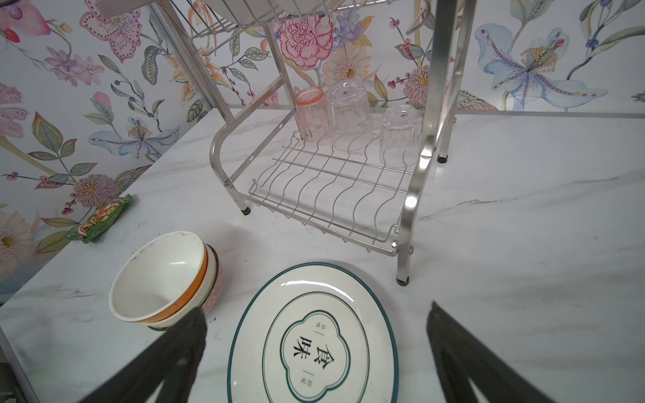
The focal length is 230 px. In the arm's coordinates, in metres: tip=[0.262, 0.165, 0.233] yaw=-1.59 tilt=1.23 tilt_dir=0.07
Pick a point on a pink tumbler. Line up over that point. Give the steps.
Pink tumbler: at (312, 112)
Where the gripper would land: (360, 379)
Gap right in the picture ≈ -0.024 m
Gap up in the picture ≈ 0.360 m
Picture right, in the arm's axes = (cos(yaw), sin(yaw)) = (cos(-1.59), sin(-1.59)) = (-0.019, -1.000)
Picture up, in the arm's axes = (-sin(yaw), cos(yaw)) = (1.000, -0.019)
Move = gap right × picture right + gap up × picture up = -0.024 × (-0.019, -1.000) + 0.360 × (1.000, -0.019) = (0.360, 0.017) m
Goal = tip + move = (0.262, 0.165) + (0.360, 0.017) = (0.622, 0.182) m
Length of the move = √(0.360² + 0.017²) = 0.360 m
Lined up to begin with (within 0.02 m)? 0.360 ≥ 0.02, so no
